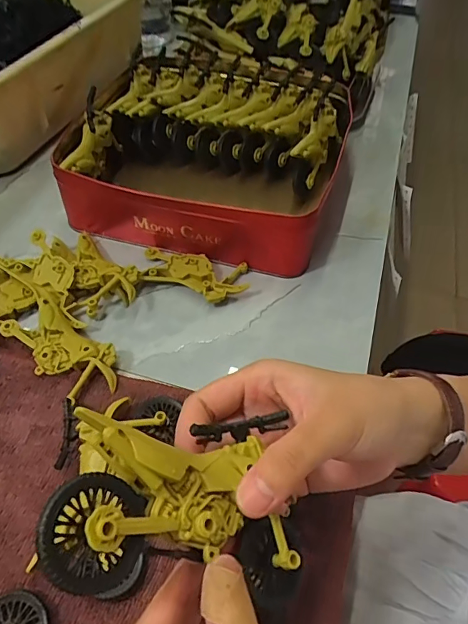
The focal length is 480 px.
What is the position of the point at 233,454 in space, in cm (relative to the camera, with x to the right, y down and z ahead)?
(0.0, 6.3, 20.9)

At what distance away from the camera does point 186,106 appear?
1.540 feet

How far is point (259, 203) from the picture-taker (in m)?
0.505

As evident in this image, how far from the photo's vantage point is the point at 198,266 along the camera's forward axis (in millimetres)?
407

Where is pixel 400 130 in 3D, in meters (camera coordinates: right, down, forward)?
(0.202, -0.220, 0.578)

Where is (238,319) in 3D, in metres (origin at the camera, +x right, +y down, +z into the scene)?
(0.004, 0.006, 0.385)

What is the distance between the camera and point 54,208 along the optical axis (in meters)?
0.454

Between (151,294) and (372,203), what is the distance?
0.251m

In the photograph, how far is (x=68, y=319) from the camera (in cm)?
36.8

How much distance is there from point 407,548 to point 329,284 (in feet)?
0.716

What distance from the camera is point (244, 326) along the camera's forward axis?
15.00 inches

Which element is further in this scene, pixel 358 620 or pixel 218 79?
pixel 218 79

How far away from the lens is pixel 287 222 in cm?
36.8

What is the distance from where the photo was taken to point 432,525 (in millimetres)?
393

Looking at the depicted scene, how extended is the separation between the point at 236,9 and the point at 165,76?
0.123 m

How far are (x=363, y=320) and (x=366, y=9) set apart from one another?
0.505 m

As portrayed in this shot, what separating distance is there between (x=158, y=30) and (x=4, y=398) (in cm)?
55.4

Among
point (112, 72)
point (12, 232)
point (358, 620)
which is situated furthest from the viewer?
point (112, 72)

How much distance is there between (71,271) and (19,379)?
9.4 cm

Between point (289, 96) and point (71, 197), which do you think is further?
point (289, 96)

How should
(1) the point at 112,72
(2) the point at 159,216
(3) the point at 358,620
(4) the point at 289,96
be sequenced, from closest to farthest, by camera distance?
1. (3) the point at 358,620
2. (2) the point at 159,216
3. (4) the point at 289,96
4. (1) the point at 112,72

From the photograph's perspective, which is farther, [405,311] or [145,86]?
[405,311]

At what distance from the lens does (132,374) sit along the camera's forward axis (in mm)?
351
